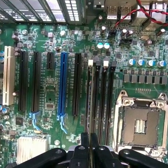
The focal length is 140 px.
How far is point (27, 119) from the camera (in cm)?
21.7
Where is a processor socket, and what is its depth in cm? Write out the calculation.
Position in the image: (140, 122)
Edge pixels: (113, 123), (167, 127)
Span in pixels = √((167 - 113)² + (127 - 123)²) = 54 px
Physical span ≈ 7.8 cm
Distance = focal length · physical span / span in pixels = 140 · 7.8 / 54 = 20.2 cm
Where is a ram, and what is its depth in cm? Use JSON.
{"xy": [89, 100], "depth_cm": 20.6}
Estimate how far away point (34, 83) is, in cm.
20.4
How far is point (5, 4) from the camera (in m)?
0.16
